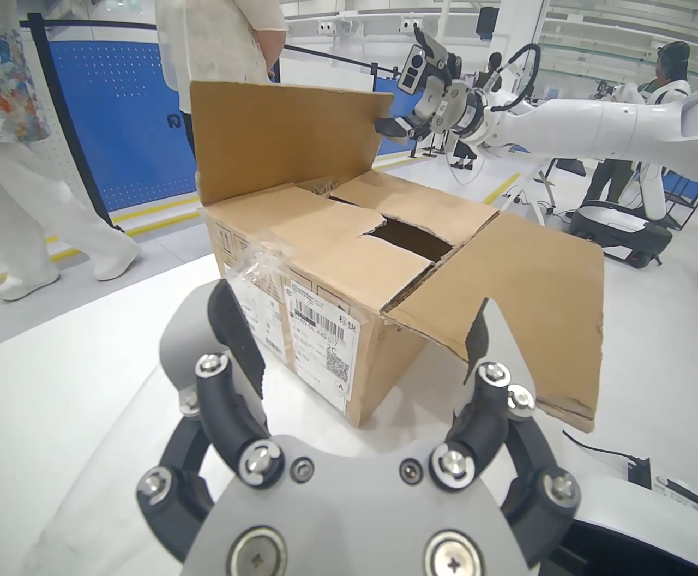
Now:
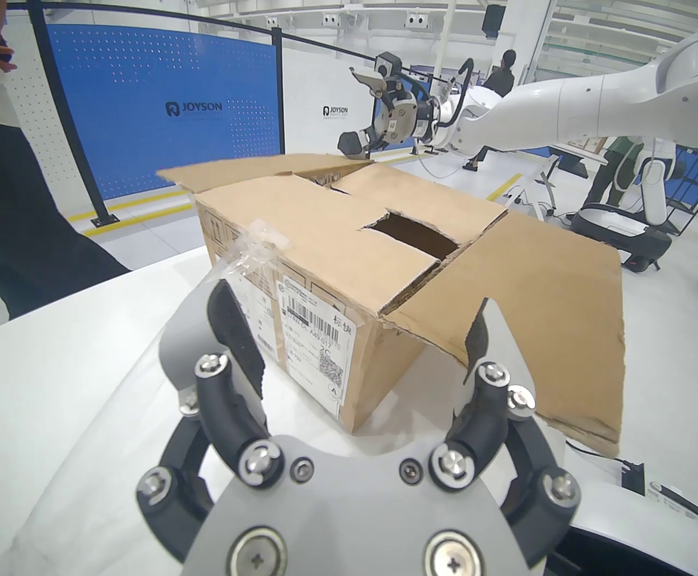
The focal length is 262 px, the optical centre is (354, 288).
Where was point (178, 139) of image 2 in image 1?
[179, 150]
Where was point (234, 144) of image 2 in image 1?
hidden
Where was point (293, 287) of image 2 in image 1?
[300, 291]
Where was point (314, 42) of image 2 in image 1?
[310, 51]
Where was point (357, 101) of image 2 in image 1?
hidden
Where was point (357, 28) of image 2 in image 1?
[352, 34]
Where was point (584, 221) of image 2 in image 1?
[583, 218]
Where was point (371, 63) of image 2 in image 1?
[366, 69]
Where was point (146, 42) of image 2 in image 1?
[146, 57]
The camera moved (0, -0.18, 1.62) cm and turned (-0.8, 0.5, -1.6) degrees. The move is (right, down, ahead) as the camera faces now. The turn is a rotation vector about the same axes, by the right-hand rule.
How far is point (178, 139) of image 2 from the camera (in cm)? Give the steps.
In image 1: (179, 150)
Lens distortion: too large to triangulate
Estimated depth ~ 170.1 cm
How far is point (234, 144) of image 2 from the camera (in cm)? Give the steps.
In image 1: hidden, so can't triangulate
Estimated depth ~ 201.7 cm
